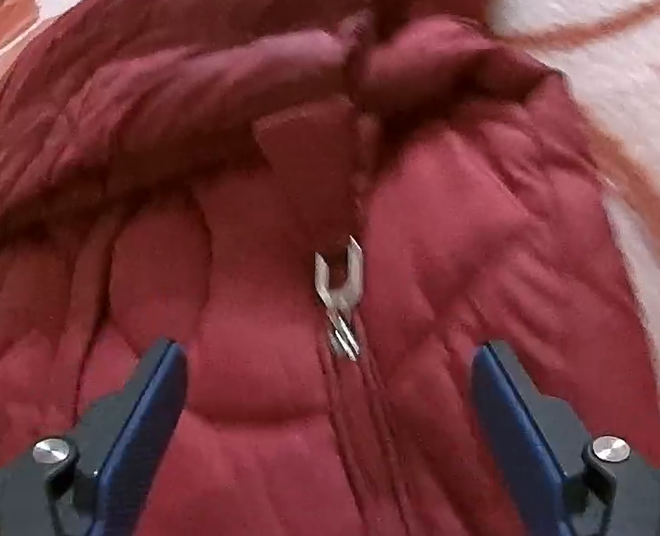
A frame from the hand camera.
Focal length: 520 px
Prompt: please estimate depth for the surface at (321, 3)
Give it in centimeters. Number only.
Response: 20.1

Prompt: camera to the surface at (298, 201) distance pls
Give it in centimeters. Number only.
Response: 20.0

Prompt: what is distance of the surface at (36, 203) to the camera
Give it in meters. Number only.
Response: 0.267

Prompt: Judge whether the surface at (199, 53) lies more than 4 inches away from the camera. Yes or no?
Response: Yes.

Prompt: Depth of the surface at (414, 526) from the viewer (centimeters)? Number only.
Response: 13.8

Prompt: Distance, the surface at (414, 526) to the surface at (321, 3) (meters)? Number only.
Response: 0.199

